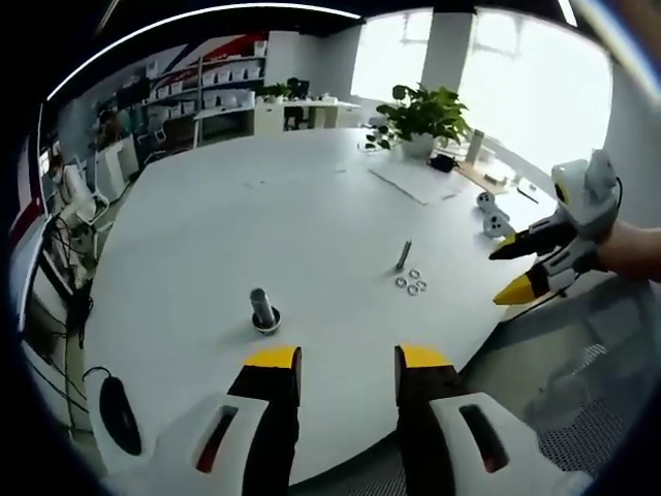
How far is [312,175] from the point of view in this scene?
59.8cm

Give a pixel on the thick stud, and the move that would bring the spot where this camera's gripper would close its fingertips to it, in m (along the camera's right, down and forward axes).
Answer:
(262,310), offset (-0.087, 0.015, 0.096)

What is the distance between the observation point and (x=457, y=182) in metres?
0.733

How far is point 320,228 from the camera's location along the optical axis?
0.415m

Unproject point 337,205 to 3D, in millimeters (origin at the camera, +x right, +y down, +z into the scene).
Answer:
(-17, -102, 486)

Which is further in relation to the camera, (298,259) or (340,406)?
(298,259)

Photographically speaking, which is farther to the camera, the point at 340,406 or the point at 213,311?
the point at 213,311

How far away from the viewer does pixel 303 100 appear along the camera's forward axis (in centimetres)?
293.8

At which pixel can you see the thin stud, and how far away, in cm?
[403,254], 33.4 cm

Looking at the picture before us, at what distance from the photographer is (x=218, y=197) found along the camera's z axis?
1.532 ft

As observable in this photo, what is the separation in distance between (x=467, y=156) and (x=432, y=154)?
271 mm

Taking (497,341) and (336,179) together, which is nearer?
(497,341)

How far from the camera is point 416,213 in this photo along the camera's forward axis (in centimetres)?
50.3

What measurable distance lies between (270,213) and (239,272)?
16.7 centimetres

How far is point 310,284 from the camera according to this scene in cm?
31.5

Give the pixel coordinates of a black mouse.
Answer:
(119, 413)

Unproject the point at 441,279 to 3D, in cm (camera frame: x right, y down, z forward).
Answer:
(16.7, 5.0, 35.1)

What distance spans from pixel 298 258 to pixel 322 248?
0.047 metres

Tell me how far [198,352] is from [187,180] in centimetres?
57.5

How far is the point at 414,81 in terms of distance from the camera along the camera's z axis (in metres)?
2.476
